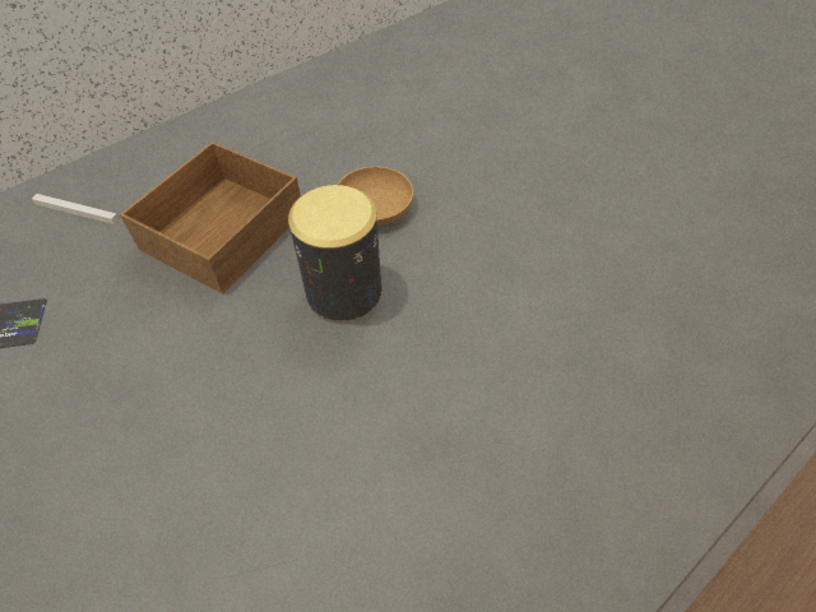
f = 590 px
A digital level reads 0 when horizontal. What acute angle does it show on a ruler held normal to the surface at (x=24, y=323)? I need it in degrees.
90

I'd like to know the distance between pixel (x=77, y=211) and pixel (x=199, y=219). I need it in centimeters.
14

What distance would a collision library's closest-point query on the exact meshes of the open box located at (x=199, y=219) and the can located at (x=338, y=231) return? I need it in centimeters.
7

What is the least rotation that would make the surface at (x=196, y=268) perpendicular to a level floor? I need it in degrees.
0

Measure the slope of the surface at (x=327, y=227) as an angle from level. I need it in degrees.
0

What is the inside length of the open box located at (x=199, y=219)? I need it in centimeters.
13

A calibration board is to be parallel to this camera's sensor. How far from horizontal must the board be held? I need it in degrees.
37

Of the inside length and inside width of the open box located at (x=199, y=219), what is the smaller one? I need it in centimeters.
11

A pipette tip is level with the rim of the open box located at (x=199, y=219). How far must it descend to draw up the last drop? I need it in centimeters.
5

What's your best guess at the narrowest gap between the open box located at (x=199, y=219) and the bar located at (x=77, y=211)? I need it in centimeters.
5

